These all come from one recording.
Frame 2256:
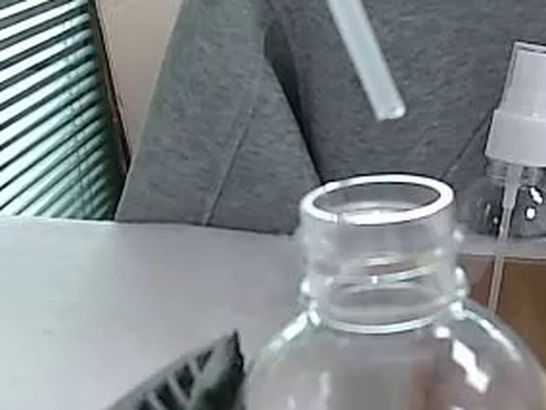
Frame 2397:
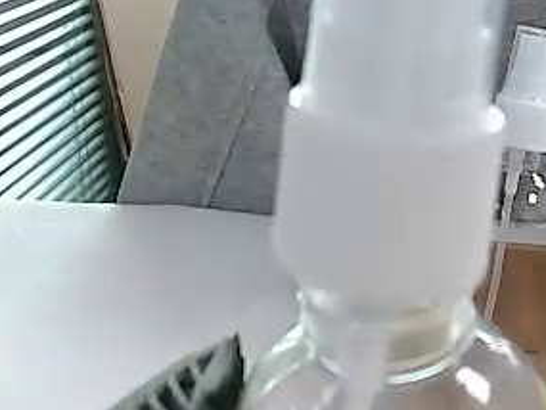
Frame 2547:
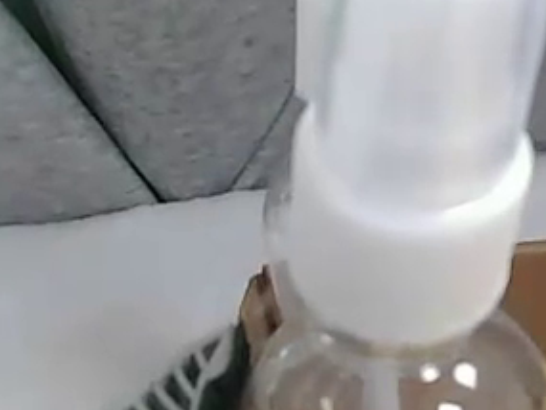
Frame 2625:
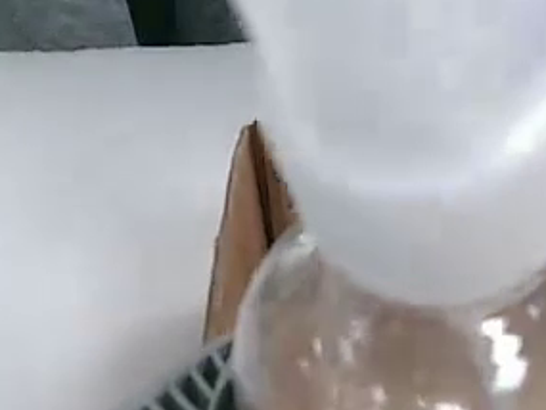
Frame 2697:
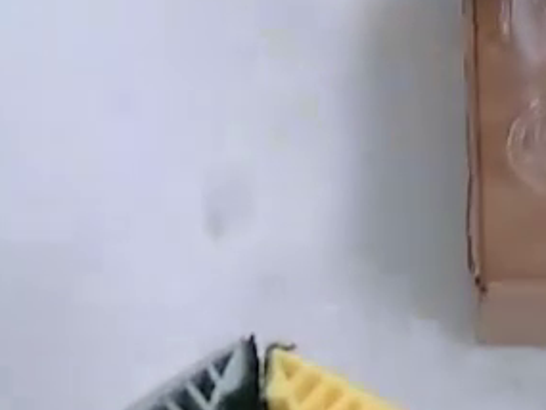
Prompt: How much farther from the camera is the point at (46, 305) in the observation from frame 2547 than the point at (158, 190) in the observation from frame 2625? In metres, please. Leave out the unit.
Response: 0.045

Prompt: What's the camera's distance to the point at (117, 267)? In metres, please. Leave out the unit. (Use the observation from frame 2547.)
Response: 0.291

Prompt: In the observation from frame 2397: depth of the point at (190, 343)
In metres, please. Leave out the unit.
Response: 0.375

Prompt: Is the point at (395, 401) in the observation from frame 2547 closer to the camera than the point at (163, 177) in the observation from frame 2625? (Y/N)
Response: Y

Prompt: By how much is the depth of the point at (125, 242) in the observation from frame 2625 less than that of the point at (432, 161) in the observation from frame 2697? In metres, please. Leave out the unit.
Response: 0.058

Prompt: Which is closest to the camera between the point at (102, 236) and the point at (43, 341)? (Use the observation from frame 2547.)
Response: point at (43, 341)

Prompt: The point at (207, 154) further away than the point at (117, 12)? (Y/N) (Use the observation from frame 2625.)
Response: N

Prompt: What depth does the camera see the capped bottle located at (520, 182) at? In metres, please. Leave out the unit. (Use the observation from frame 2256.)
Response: 0.299

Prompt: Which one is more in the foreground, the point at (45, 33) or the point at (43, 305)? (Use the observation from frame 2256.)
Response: point at (43, 305)

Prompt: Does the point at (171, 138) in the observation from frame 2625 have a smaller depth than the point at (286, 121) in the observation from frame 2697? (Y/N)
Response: Y

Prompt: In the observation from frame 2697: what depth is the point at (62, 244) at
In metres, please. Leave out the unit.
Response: 0.290

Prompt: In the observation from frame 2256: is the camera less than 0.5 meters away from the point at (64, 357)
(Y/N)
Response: Y

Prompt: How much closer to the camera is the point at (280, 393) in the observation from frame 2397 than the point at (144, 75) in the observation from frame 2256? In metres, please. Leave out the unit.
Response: 1.071

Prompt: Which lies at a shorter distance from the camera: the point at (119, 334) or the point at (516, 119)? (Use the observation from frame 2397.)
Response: point at (516, 119)

